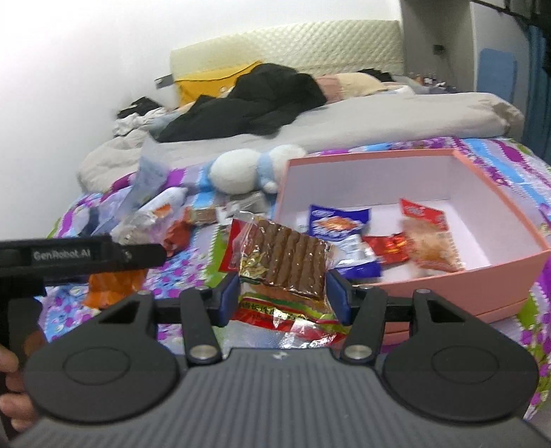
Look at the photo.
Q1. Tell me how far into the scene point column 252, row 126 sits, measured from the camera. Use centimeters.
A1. 82 centimeters

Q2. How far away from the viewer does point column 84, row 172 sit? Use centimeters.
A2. 82 centimeters

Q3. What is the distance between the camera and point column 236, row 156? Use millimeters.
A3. 563 millimeters

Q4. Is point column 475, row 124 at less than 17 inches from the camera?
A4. Nope

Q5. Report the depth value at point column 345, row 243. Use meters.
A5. 0.38 meters

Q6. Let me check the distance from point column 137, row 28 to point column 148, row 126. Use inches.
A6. 53 inches

